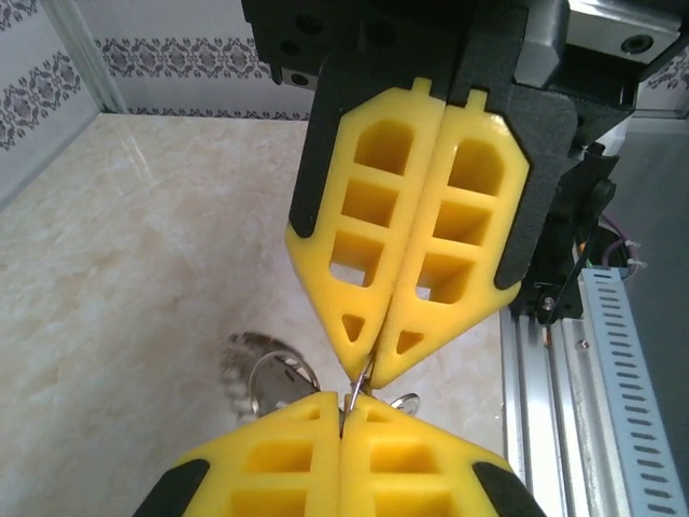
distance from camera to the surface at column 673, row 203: 52.2 cm
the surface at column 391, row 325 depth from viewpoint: 9.4 cm
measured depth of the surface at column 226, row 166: 65.0 cm
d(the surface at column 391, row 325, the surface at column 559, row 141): 5.2 cm
